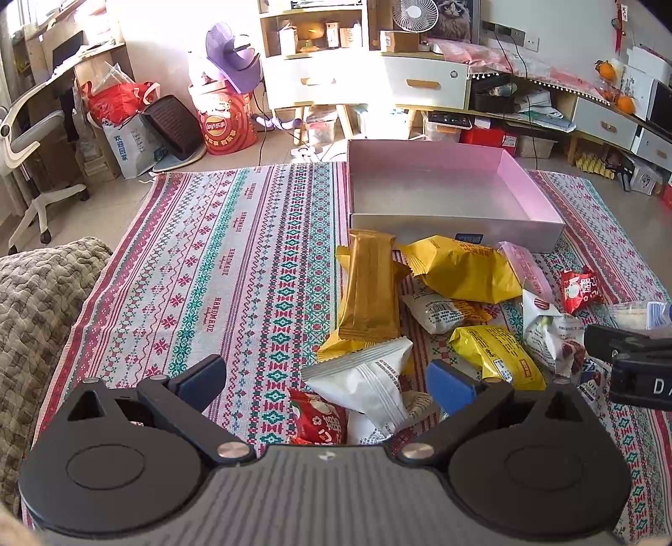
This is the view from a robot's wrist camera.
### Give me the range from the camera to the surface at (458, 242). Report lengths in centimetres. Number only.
24.6

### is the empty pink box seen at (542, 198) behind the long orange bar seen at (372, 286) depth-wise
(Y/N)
Y

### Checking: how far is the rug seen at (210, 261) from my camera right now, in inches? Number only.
12.9

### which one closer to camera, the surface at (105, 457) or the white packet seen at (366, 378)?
surface at (105, 457)

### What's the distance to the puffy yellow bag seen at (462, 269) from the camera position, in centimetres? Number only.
23.4

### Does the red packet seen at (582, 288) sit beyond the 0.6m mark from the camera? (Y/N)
N

